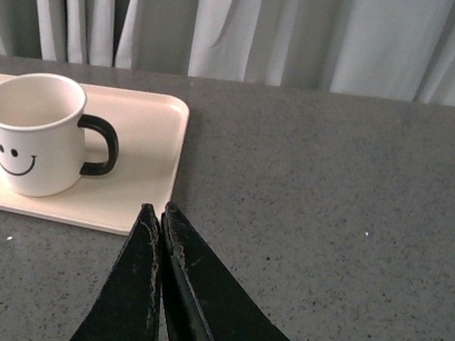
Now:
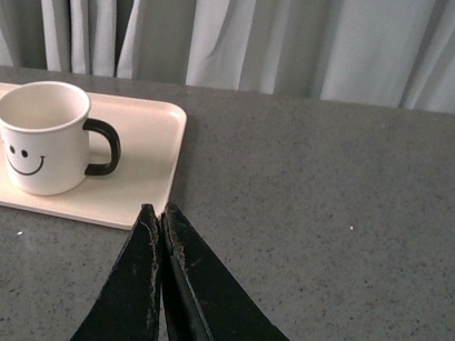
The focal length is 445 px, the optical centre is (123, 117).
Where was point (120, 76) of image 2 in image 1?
[119, 65]
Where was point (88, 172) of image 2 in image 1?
[83, 172]
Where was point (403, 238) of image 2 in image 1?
[422, 245]
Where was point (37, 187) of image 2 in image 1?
[28, 188]
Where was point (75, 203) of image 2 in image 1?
[69, 206]
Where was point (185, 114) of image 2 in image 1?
[187, 108]
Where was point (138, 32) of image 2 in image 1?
[138, 20]
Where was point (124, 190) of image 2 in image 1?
[122, 191]
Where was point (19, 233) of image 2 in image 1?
[9, 239]
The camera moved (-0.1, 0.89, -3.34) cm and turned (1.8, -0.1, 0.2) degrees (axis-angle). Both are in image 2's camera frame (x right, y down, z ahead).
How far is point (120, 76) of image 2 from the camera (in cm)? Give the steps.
Same point in image 1: (119, 65)
Lens distortion: small
Corrected for the turn = (119, 65) rotated by (-1.8, 0.1, -0.2) degrees = (120, 79)
Shift in y = 79 - 76 = 3 px, too small to triangulate
Depth ~ 68.4 cm
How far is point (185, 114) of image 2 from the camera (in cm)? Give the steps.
Same point in image 1: (187, 108)
Lens distortion: small
Corrected for the turn = (187, 108) rotated by (-1.8, 0.1, -0.2) degrees = (188, 122)
Shift in y = 122 - 114 = 8 px, too small to triangulate
Depth ~ 56.7 cm
